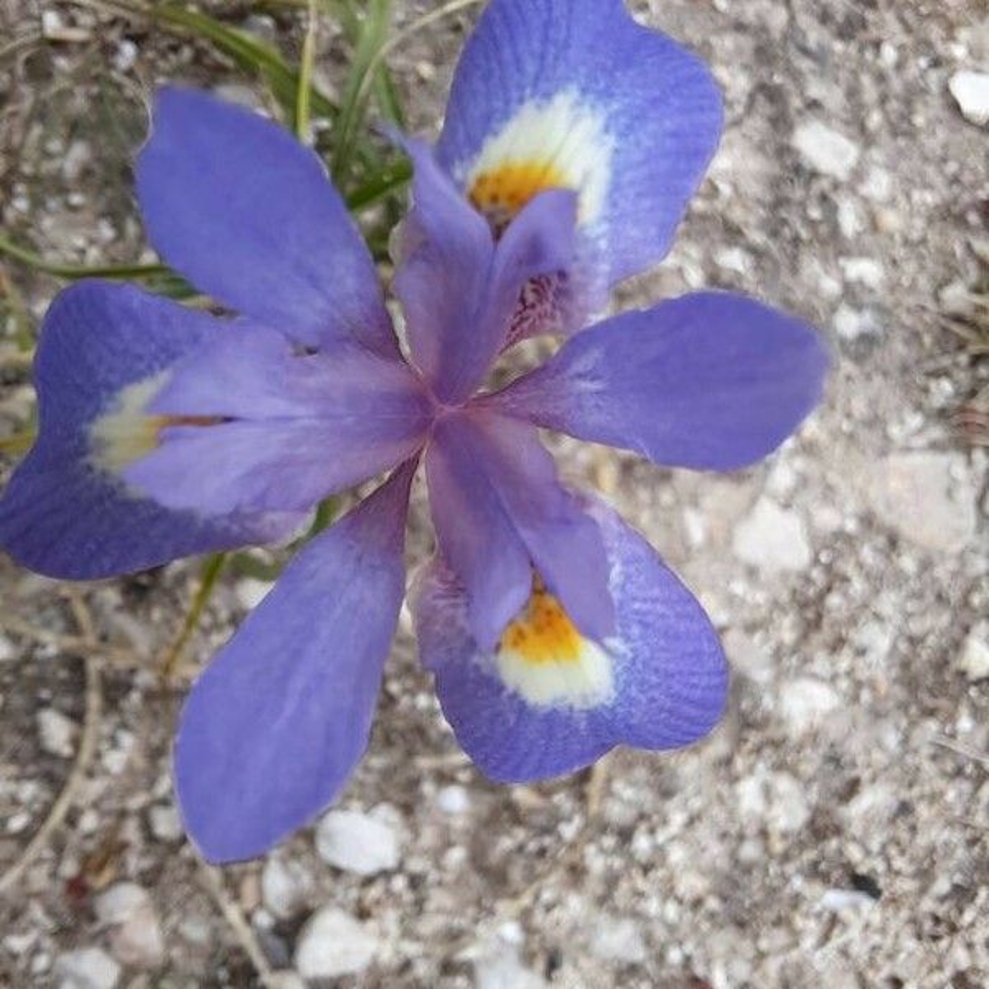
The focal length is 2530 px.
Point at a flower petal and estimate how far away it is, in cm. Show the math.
Location: (294, 688)
Opposite edges: (205, 856), (412, 464)
Size in the image = sqrt((412 - 205)**2 + (856 - 464)**2) = 443 px
Actual size ~ 2.3 cm
Depth = focal length * actual size / size in the image = 2530 * 2.3 / 443 = 13.1 cm
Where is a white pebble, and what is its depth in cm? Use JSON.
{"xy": [925, 498], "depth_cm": 18.4}
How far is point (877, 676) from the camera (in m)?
0.182
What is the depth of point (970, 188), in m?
0.189
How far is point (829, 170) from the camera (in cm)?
18.6
